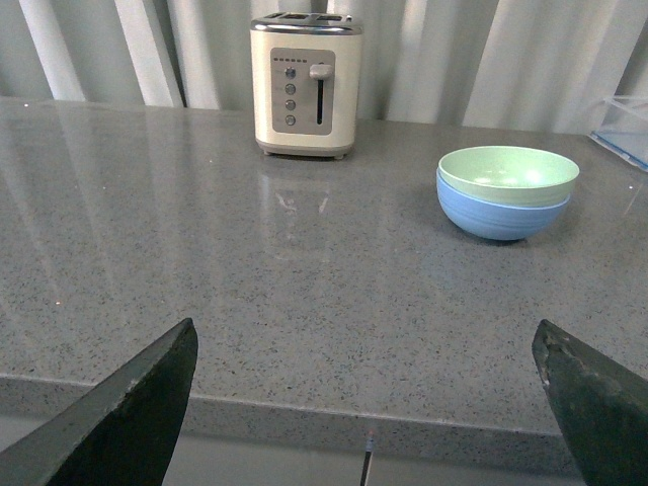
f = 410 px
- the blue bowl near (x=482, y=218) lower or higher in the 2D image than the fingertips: higher
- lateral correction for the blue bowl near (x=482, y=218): right
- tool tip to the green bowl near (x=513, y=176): 429 millimeters
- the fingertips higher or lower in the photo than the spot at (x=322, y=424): higher
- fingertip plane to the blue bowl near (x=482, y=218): 277 millimeters
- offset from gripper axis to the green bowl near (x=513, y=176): 210 millimeters right, 89 millimeters down
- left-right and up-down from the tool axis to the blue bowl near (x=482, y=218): 146 millimeters right, 101 millimeters down
